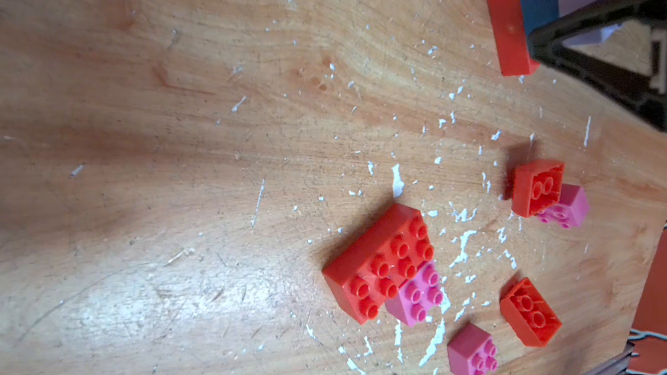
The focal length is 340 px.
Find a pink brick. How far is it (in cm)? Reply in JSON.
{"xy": [473, 350], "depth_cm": 26.5}
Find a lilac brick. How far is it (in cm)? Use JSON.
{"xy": [570, 212], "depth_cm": 27.0}
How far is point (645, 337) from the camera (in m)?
0.597
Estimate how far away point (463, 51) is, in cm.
20.9
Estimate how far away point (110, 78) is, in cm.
12.0
